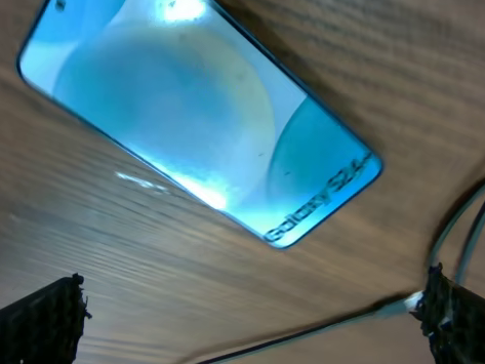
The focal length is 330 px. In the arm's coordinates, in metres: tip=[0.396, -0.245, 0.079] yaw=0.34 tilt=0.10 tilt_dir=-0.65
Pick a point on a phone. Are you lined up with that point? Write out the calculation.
Phone: at (147, 62)
Spot straight below the gripper: (232, 170)
Gap right in the image ~ -0.034 m
Gap up in the image ~ 0.049 m
Image right, in the arm's axes = (cos(yaw), sin(yaw)) = (cos(0.34), sin(0.34)) = (0.943, 0.333)
Image up, in the arm's axes = (-sin(yaw), cos(yaw)) = (-0.333, 0.943)
Move = gap right * image right + gap up * image up = -0.034 * (0.943, 0.333) + 0.049 * (-0.333, 0.943) = (-0.048, 0.035) m
Target = tip + move = (0.396, -0.245) + (-0.048, 0.035) = (0.348, -0.210) m
Length of the move = sqrt((-0.048)**2 + 0.035**2) = 0.059 m
Lined up (within 0.02 m)? 0.059 >= 0.02, so no
